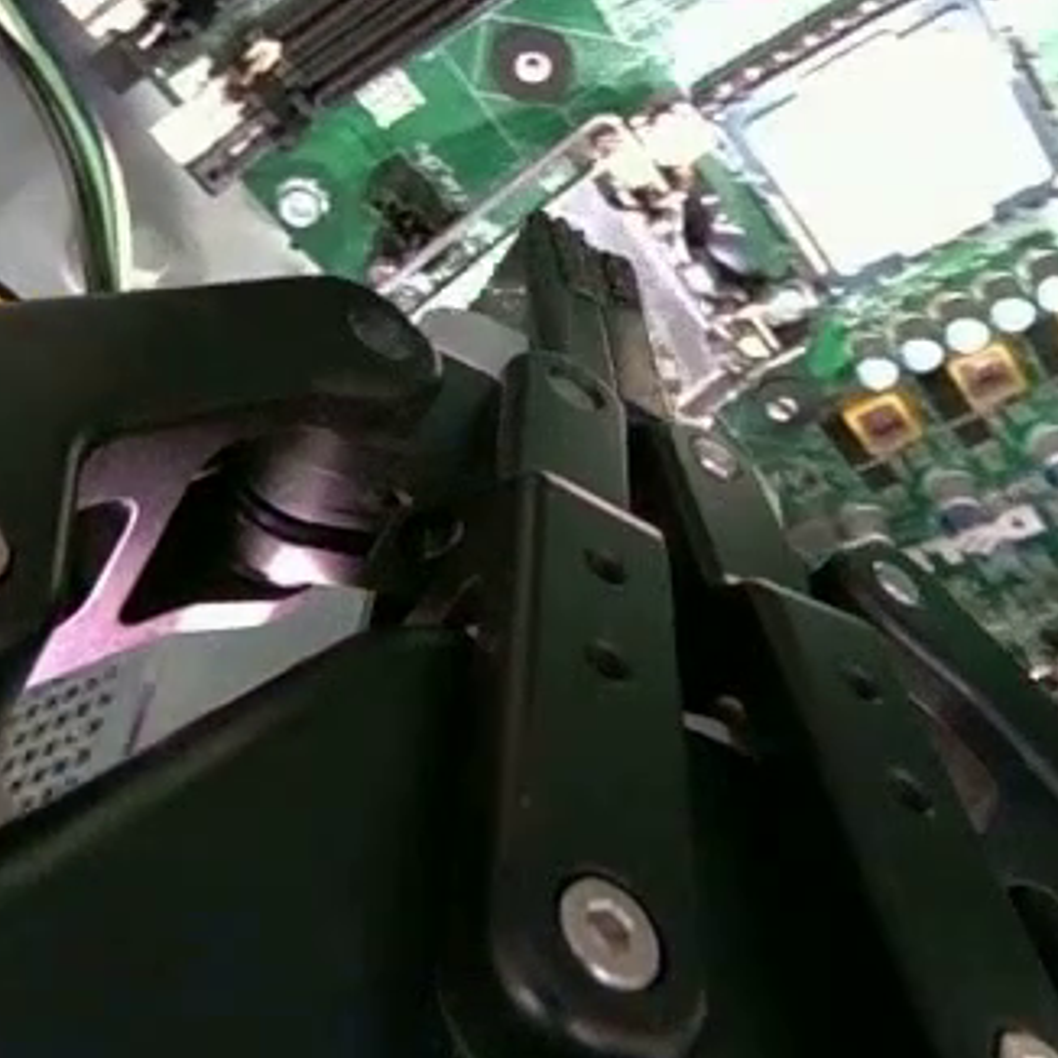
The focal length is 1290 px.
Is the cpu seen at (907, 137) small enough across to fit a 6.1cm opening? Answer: yes
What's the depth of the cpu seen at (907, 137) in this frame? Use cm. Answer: 18.1cm or so.
